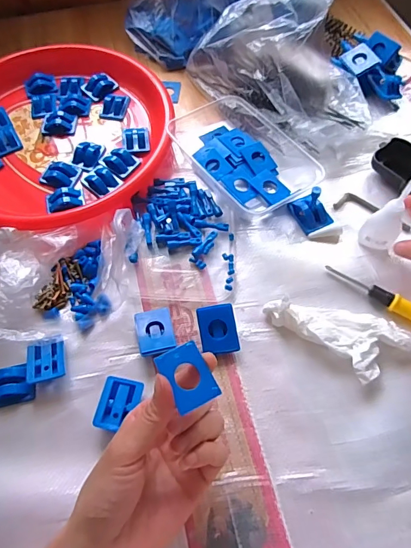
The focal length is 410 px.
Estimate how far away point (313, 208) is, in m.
0.423
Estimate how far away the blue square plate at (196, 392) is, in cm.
28.1
